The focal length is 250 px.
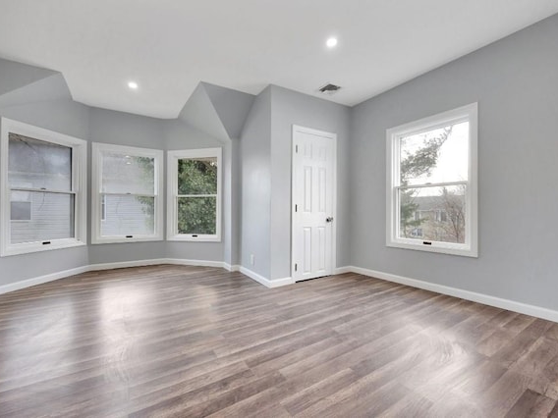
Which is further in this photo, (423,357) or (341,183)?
(341,183)

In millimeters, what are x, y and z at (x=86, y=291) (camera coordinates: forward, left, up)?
(3086, 2450, -1054)

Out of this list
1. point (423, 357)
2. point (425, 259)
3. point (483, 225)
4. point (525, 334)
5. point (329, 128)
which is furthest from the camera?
point (329, 128)

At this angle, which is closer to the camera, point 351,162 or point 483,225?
point 483,225

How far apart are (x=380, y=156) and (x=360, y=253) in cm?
158

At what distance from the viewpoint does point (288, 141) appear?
11.5ft

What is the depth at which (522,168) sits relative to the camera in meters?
2.55

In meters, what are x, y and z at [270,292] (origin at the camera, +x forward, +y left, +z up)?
(3.14, 0.11, -1.06)

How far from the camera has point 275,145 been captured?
3.41m

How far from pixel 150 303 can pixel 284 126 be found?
279 centimetres

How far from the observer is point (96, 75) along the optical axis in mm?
3156

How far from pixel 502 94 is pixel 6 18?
193 inches

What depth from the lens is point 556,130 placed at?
7.74 ft

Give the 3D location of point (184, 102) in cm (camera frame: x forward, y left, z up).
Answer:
(400, 155, 174)

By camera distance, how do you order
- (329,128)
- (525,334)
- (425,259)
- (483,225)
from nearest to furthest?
1. (525,334)
2. (483,225)
3. (425,259)
4. (329,128)

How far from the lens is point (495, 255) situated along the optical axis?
8.87ft

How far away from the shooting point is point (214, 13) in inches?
86.1

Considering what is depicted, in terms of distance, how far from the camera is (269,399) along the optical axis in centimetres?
137

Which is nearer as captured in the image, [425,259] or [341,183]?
[425,259]

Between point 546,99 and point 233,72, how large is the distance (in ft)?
10.7

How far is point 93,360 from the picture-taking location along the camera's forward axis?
5.55ft

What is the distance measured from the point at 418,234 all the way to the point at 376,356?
2163mm

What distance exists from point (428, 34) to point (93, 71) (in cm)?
388
